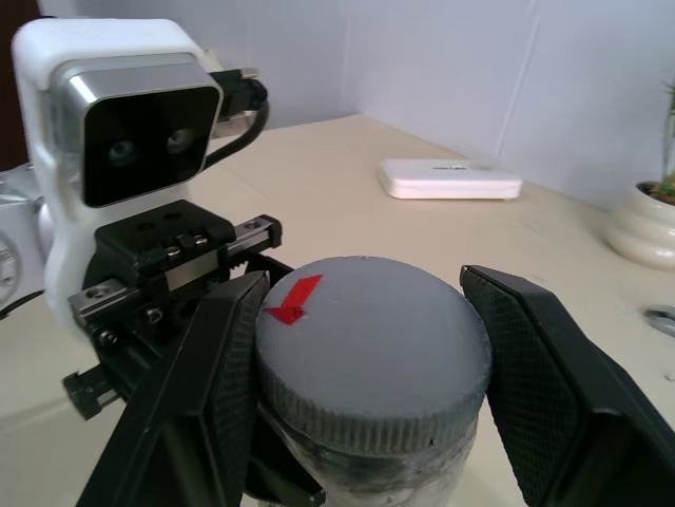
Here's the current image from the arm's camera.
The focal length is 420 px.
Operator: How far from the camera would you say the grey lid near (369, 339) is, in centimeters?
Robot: 8.2 centimeters.
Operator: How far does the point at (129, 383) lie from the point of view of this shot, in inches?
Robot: 4.8 inches.
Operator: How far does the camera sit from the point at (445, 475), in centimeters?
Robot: 8.2 centimeters.
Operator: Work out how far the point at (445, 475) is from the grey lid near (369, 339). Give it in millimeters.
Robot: 31 millimeters.
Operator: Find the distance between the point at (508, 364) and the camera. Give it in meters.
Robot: 0.078 meters.
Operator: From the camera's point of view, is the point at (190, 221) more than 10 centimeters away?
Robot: Yes.
